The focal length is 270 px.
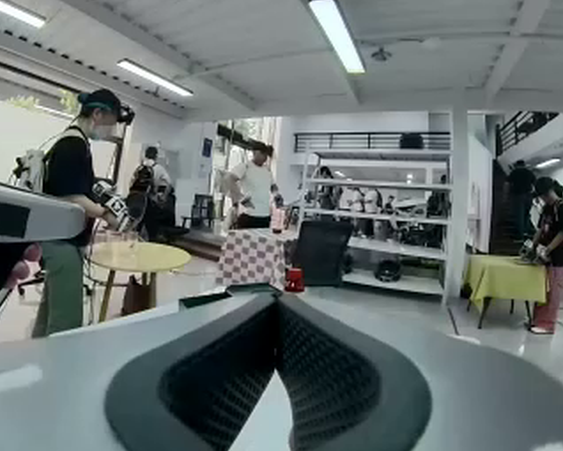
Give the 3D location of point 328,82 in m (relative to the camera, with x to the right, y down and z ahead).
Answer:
(0.698, -2.066, 3.511)

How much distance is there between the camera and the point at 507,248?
4.548 metres

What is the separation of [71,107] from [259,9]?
383.7 cm

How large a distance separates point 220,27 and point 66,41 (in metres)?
2.445

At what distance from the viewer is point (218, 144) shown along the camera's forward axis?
526.7 cm

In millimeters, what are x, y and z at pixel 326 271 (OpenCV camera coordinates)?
(390, 406, 2358)

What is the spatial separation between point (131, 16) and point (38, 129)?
2.729 metres

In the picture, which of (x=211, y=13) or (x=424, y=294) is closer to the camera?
(x=211, y=13)

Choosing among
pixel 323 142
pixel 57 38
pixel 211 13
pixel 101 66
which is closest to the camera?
pixel 211 13

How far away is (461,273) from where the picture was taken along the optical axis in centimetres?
325.3

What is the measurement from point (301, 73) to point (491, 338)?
382.0 cm

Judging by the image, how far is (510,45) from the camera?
71.49 inches

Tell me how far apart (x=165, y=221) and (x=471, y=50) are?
16.356 feet

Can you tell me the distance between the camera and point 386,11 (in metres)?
1.851

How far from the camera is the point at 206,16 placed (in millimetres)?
2178

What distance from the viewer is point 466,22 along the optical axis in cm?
175.4

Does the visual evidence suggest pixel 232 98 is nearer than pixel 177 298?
No

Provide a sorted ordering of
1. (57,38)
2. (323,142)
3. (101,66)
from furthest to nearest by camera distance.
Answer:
(323,142) > (101,66) > (57,38)

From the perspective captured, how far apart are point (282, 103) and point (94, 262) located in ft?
13.458

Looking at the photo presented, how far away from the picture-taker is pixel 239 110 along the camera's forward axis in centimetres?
466.2

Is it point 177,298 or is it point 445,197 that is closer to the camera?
point 177,298

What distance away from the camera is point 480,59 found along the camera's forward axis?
2280mm

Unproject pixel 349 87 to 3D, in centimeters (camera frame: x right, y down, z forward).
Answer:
(93.0, -182.1, 322.0)
